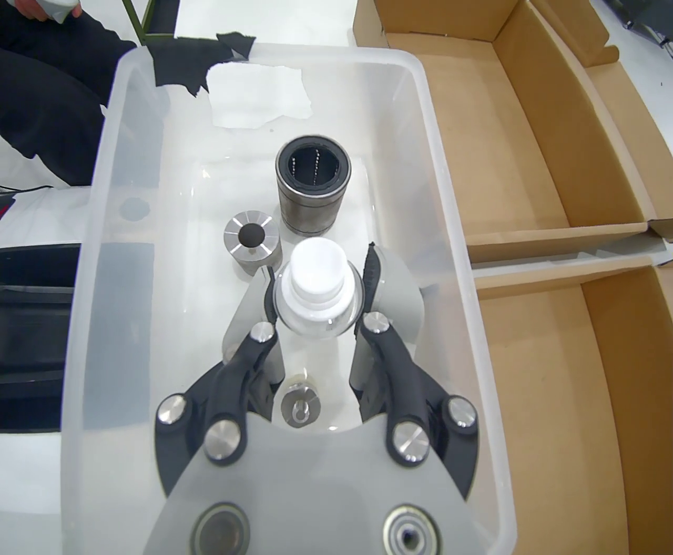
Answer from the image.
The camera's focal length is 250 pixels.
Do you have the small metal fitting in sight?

yep

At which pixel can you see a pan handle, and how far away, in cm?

This image doesn't seem to have a pan handle in it.

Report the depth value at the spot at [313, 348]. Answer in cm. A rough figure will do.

21 cm

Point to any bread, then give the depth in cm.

I can't tell, because I don't see any bread.

